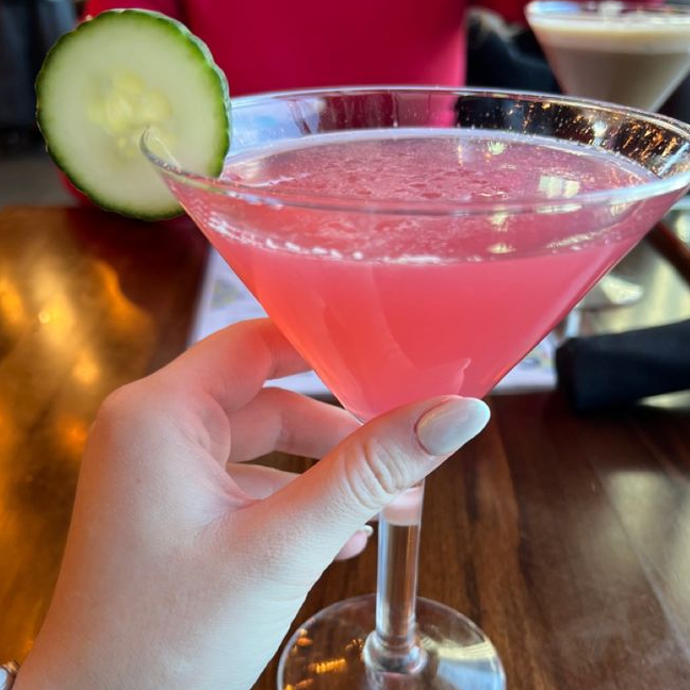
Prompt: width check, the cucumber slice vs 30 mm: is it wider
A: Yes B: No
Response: A

